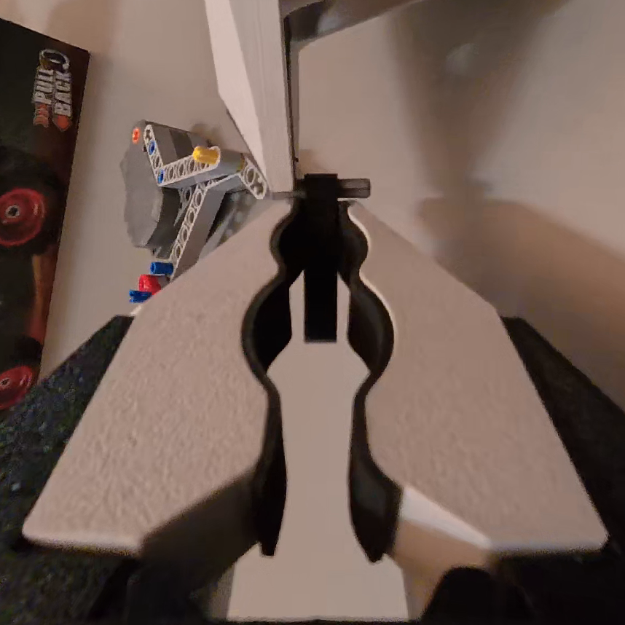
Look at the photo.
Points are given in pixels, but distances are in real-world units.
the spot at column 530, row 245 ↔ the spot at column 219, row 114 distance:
15 cm
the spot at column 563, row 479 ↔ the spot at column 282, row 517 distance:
14 cm
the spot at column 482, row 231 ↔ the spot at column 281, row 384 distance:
9 cm
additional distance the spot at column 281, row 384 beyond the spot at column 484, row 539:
14 cm
